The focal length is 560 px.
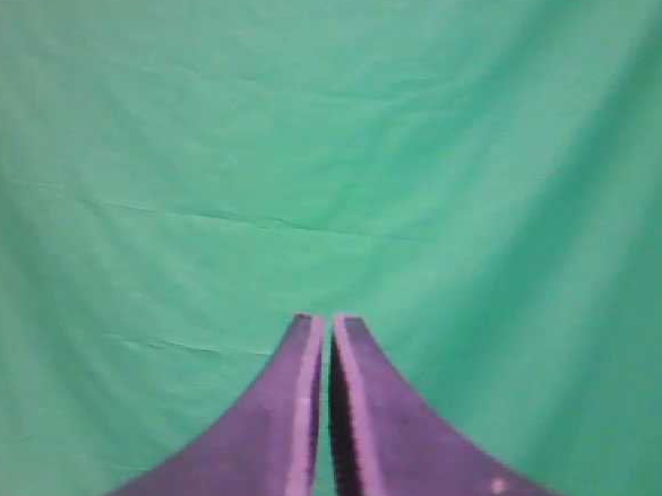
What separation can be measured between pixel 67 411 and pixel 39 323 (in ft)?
0.577

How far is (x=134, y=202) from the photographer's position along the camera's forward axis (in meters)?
1.004

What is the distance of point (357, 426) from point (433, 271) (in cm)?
96.7

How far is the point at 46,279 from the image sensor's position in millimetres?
1020

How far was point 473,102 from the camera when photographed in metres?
0.986

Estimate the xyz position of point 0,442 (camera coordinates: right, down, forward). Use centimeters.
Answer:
(-61.9, 36.5, 105.6)

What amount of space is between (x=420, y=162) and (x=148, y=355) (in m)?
0.615

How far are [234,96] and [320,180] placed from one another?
0.696ft

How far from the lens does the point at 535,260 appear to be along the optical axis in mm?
1029

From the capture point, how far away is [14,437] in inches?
41.60

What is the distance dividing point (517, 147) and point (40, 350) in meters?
0.949

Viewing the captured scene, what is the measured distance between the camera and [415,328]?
1.047 m

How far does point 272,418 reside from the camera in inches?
3.11

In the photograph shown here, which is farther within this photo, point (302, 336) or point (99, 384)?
point (99, 384)

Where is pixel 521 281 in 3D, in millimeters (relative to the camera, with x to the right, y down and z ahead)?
(350, 62, 1035)

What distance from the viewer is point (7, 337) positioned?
1.035 m

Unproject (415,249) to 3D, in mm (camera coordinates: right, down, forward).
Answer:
(156, 2, 1027)

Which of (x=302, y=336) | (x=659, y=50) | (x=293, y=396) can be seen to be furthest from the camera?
(x=659, y=50)

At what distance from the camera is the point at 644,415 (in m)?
1.089

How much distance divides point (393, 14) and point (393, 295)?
1.639ft

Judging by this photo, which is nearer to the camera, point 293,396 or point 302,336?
point 293,396

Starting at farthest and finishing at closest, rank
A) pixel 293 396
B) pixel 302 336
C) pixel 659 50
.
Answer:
pixel 659 50, pixel 302 336, pixel 293 396
